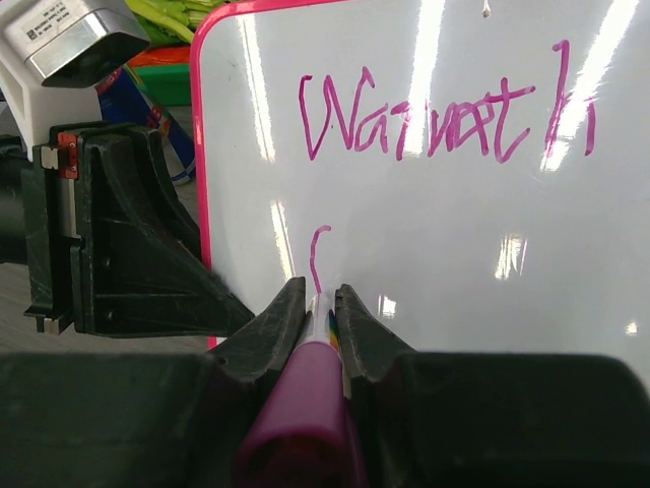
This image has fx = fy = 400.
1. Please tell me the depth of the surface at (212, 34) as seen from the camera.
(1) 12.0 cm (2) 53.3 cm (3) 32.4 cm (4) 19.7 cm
4
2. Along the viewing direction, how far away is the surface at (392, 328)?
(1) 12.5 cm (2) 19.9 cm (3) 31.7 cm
2
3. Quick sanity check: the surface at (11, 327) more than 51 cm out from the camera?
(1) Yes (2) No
2
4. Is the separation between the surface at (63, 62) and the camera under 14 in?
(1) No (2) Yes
2
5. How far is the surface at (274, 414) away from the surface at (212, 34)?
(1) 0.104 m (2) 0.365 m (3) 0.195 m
3
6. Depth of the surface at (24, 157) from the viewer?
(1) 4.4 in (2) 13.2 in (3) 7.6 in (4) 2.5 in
3
